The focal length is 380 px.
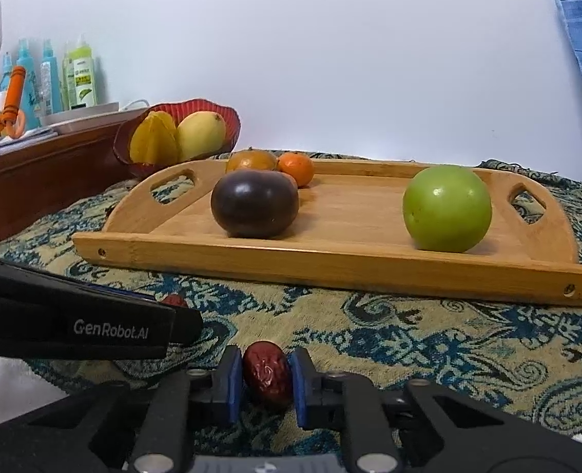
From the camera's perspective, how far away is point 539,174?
0.522 meters

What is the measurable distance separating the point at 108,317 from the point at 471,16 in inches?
30.60

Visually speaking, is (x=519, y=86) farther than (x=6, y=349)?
Yes

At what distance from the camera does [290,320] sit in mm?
207

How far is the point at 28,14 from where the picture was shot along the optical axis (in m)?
0.826

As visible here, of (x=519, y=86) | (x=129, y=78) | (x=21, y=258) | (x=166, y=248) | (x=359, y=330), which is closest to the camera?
(x=359, y=330)

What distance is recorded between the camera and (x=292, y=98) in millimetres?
755

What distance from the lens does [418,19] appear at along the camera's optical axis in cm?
62.5

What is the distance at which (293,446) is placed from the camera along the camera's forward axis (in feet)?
0.445

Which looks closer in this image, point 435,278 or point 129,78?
point 435,278

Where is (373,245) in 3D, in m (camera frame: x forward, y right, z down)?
(0.265, 0.058, 0.006)

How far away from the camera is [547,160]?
640 millimetres

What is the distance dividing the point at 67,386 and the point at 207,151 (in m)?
0.455

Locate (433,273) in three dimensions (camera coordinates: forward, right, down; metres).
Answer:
(0.207, 0.081, 0.020)

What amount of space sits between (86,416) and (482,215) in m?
0.226

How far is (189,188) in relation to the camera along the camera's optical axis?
0.437 m

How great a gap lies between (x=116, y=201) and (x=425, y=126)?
0.571 m

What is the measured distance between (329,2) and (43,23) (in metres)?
0.833

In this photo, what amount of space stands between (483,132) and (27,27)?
1.270m

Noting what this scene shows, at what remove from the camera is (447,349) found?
176 millimetres

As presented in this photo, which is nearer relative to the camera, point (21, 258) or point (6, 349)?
point (6, 349)

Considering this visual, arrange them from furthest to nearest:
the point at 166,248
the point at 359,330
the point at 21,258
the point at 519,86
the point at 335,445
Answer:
the point at 519,86, the point at 21,258, the point at 166,248, the point at 359,330, the point at 335,445

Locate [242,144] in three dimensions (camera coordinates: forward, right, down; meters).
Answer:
(0.818, -0.104, -0.203)
